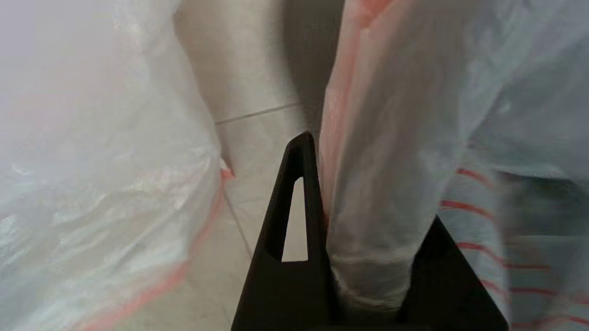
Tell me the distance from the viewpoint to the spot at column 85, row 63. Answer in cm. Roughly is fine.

Approx. 27 cm

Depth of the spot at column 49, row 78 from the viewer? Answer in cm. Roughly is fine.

Approx. 28 cm

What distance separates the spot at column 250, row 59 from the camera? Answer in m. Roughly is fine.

Approx. 0.38 m

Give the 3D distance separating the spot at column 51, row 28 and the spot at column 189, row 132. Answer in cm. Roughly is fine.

Approx. 12 cm

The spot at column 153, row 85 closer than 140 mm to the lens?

No

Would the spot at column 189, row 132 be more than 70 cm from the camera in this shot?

No

